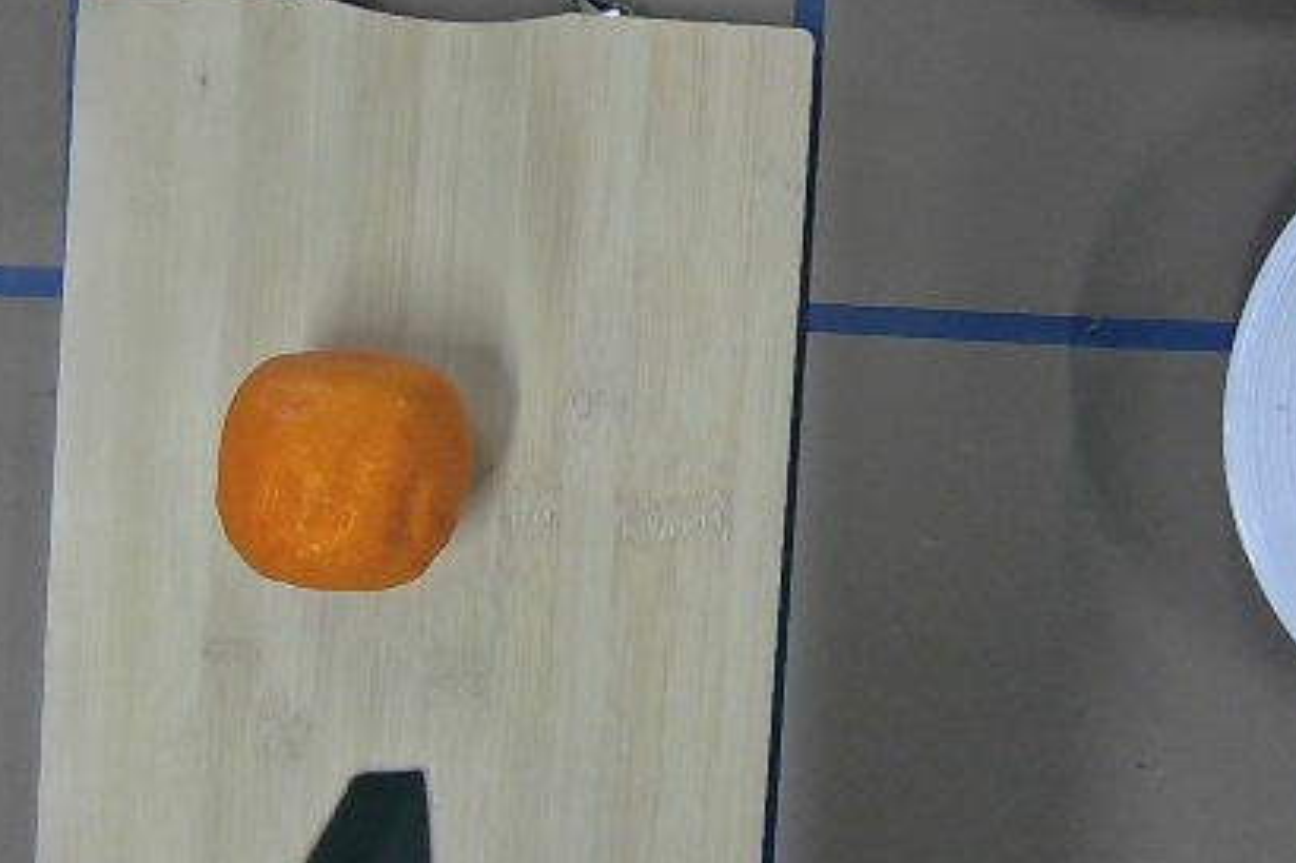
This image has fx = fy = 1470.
If an object at the centre and the orange @ column 346, row 453 were listed from left to right, would the orange @ column 346, row 453 be listed before or after the centre object?
before
Tapping the orange @ column 346, row 453 on its left edge sends it which way, away from the centre or toward the centre of the image?
toward the centre
